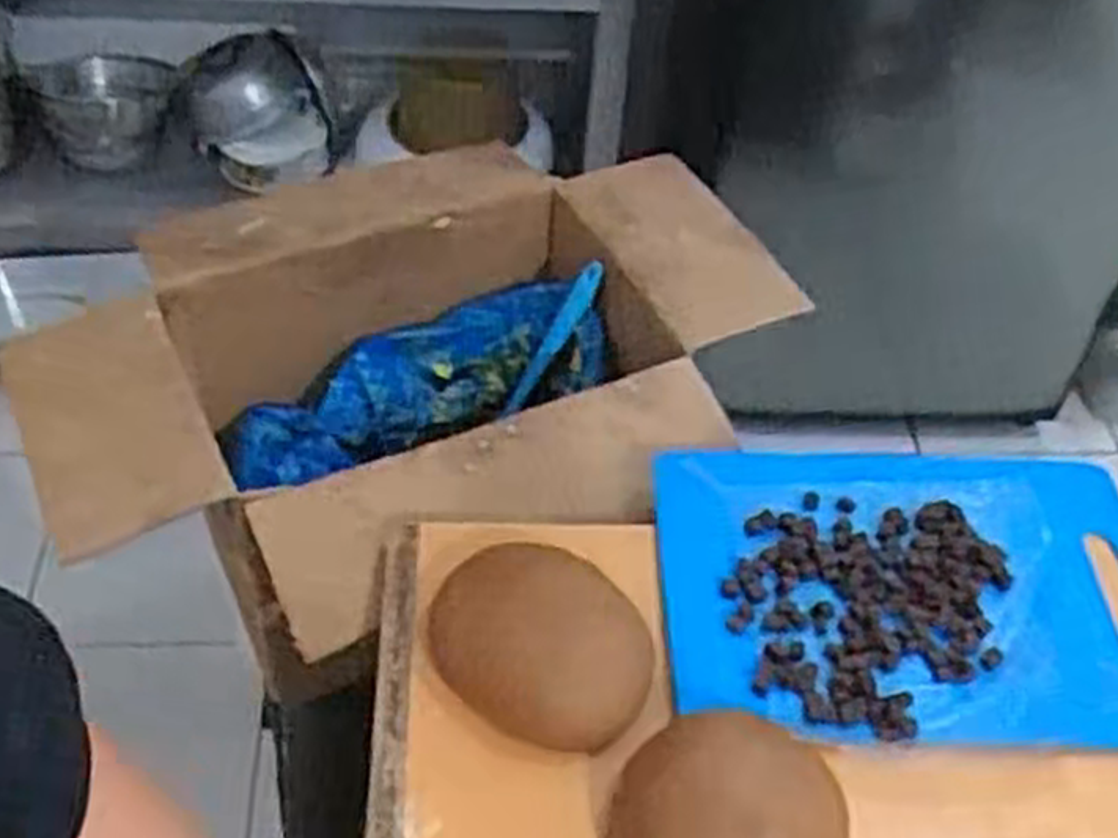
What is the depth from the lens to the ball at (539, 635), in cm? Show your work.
Edge pixels: (428, 648), (655, 649)
Actual size across the view ≈ 12.1 cm
Size in the image = √((655 − 428)² + (649 − 648)²) = 227 px
Focal length ≈ 1250 px
Depth = focal length × actual size / size in the image = 1250 × 12.1 / 227 = 66.6 cm
